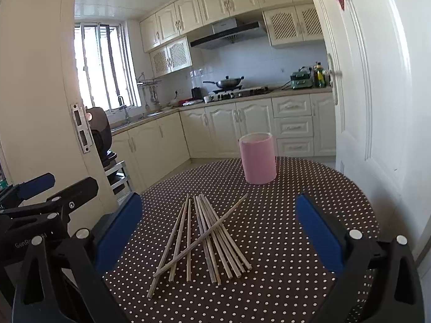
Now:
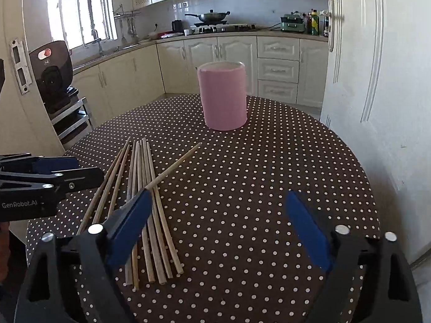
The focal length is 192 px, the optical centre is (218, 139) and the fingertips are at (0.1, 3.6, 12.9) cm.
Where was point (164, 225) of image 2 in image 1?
[233, 244]
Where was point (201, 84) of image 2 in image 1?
[243, 153]
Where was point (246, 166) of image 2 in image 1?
[281, 207]
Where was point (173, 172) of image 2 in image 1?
[231, 214]
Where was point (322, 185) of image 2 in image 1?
[336, 214]
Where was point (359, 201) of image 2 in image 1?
[364, 221]
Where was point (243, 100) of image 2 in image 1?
[273, 160]
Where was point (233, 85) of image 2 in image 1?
[266, 151]
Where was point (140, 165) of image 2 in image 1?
[205, 211]
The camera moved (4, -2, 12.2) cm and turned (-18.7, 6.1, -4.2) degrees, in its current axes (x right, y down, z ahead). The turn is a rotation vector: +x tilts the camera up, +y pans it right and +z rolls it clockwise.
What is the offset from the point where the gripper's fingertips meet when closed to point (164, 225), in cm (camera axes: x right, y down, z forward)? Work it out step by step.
Match in image 1: (233, 244)
Lens distortion: too large to triangulate
Depth ≈ 17.3 cm
Right of the camera ≈ -5.4 cm
Down from the camera ≈ 8.6 cm
From the fingertips = (right, down, depth) − fingertips = (-5.4, 8.6, 17.3) − (0.1, 3.6, 12.9) = (-5.5, 5.0, 4.4) cm
If I closed now, would that point be between the fingertips? no
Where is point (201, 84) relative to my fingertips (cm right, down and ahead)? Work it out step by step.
Match in image 1: (243, 153)
Lens distortion: small
With the camera's turn undone = (243, 153) rotated by (18.7, -6.1, 4.2) degrees = (224, 90)
Parallax in x = 224 − 201 = 23 px
Pixels from centre = 224 − 218 = 6 px
Depth = (focal length × move right − pixels from centre × move ahead) ÷ parallax = (192 × 4 − 6 × 12.2) ÷ 23 = (768 − 73.2) ÷ 23 = 694.8 ÷ 23 = 30.2 cm
Right of the camera ≈ -2.7 cm
Down from the camera ≈ -8.9 cm
From the fingertips = (right, down, depth) − fingertips = (-2.7, -8.9, 30.2) − (0.1, 3.6, 12.9) = (-2.8, -12.5, 17.3) cm
If I closed now, would that point be between the fingertips? no
